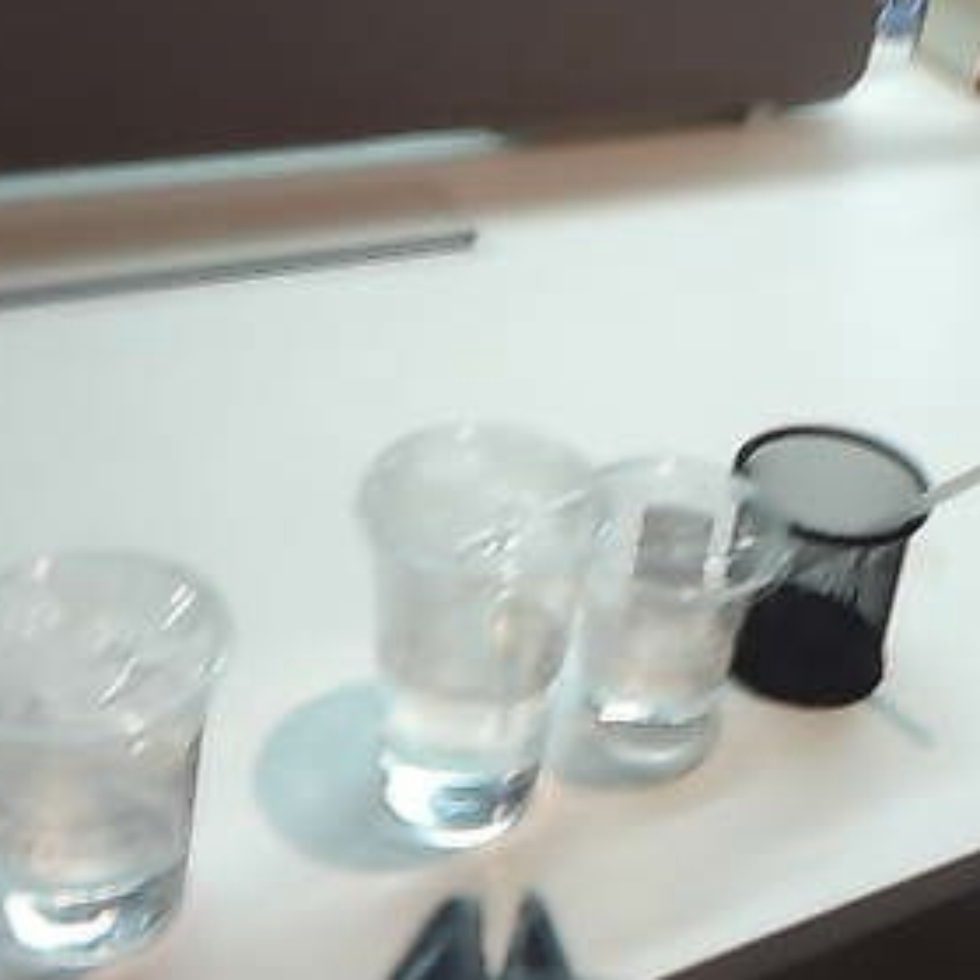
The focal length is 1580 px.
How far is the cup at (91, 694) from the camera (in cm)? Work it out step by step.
True span ≈ 14.0 cm
Edge pixels: (48, 559), (165, 922)
Span in pixels = √((165 − 48)² + (922 − 559)²) = 381 px
Distance from the camera = focal length × true span ÷ span in pixels = 1580 × 14.0 ÷ 381 = 58.1 cm
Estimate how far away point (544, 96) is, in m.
1.231
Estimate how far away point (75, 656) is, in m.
0.534
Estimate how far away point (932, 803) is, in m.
0.693
